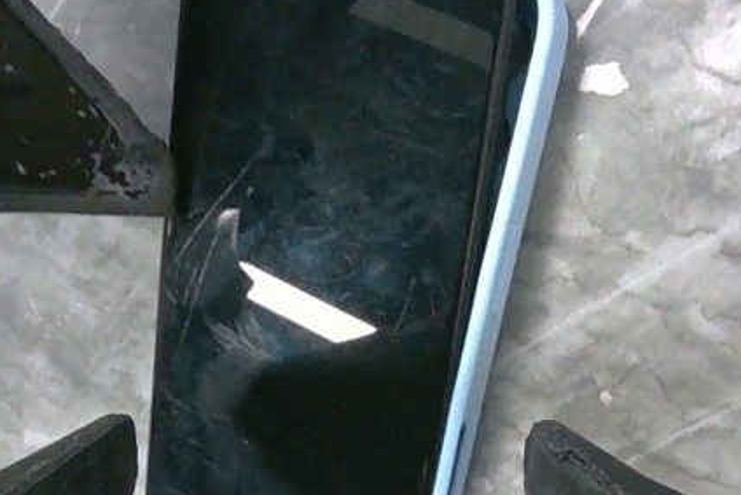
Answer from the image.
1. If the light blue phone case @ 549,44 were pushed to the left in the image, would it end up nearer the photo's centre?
Yes.
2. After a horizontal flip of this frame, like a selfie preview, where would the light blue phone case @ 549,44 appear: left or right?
Left.
